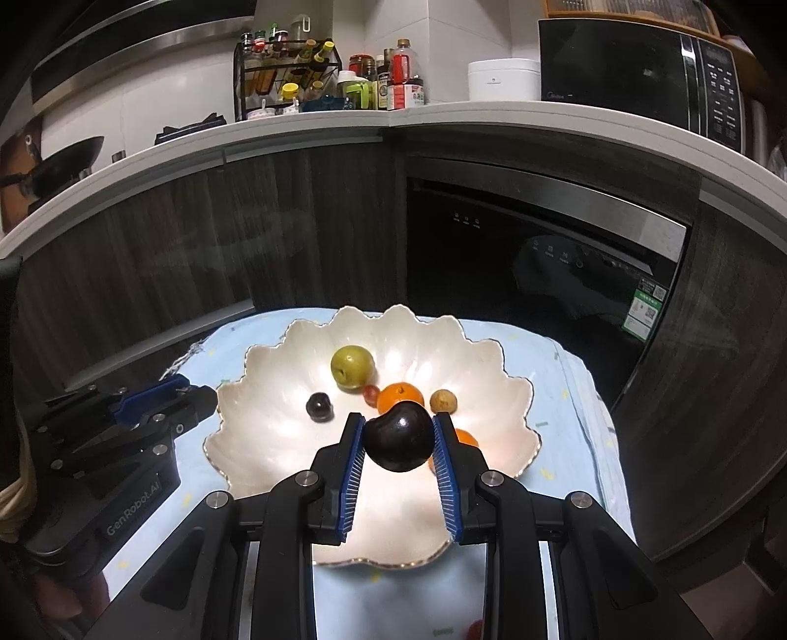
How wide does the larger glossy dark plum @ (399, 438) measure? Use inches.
1.1 in

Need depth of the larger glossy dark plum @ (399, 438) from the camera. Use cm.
10.8 cm

